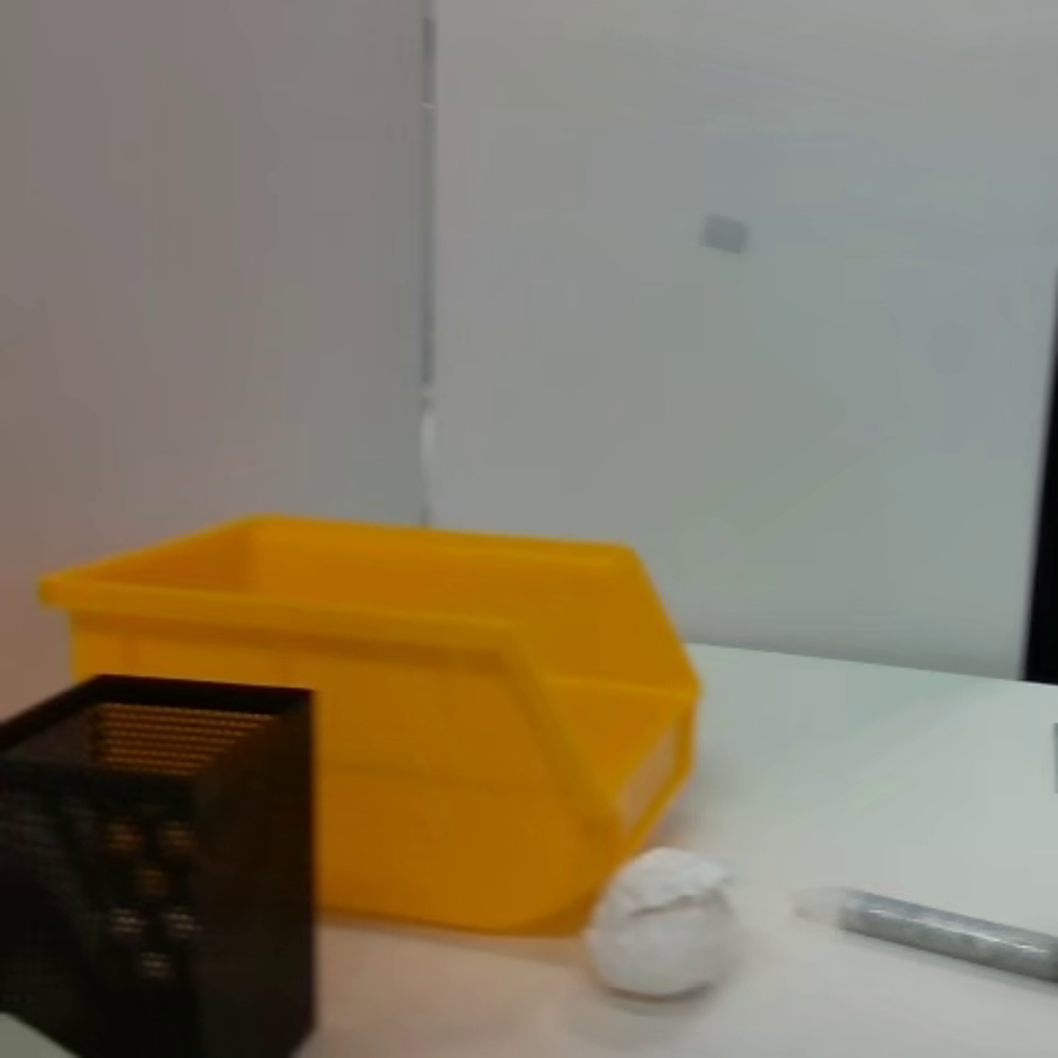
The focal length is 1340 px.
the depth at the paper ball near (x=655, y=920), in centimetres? 43.6 cm
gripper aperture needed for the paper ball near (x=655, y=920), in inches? 2.0 in
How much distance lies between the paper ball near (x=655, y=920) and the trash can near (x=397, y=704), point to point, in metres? 0.115 m
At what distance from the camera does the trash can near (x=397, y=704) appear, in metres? 0.465 m
